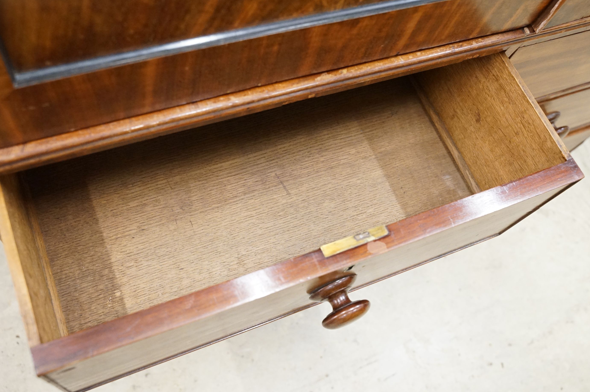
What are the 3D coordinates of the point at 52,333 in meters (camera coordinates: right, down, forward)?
(-0.24, 0.14, 0.47)

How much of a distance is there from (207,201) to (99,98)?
0.23m

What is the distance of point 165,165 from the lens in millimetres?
625

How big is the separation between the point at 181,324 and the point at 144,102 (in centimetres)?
20

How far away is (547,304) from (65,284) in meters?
1.03

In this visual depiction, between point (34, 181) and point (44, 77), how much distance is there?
0.81ft

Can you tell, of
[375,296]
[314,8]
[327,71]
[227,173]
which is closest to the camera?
[314,8]

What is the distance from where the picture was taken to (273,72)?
0.48 m

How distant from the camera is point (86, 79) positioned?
0.38 m

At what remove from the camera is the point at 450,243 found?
2.02 feet

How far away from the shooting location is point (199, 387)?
0.88 metres

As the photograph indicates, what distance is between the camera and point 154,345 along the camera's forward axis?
46 cm

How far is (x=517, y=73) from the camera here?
2.10 feet

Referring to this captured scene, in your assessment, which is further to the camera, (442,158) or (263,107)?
(442,158)

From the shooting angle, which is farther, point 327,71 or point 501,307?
point 501,307

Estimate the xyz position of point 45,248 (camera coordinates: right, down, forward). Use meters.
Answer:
(-0.29, 0.06, 0.54)

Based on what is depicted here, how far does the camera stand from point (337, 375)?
944 mm

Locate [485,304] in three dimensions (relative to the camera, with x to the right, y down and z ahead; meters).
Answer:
(0.43, 0.24, 1.08)

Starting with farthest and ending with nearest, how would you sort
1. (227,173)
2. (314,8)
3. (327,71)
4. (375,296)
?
(375,296)
(227,173)
(327,71)
(314,8)

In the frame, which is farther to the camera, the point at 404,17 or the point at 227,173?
the point at 227,173

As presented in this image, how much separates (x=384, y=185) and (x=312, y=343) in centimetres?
43

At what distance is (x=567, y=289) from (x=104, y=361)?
1079 mm

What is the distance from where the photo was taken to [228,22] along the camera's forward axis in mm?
407
